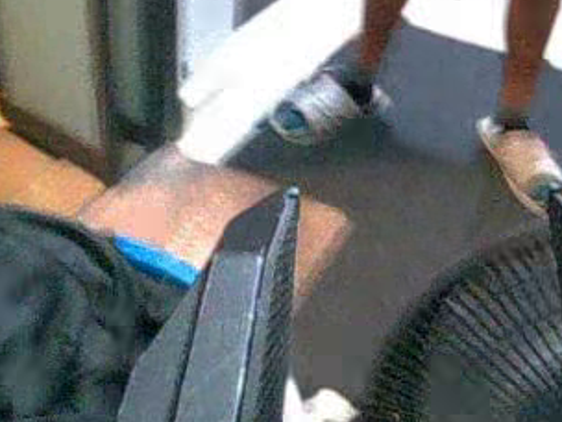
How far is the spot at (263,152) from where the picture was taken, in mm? 1390
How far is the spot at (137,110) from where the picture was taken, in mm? 1319
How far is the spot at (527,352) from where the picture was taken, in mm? 434
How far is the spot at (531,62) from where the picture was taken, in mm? 1297
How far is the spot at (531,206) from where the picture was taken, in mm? 1317
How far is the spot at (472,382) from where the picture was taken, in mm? 457
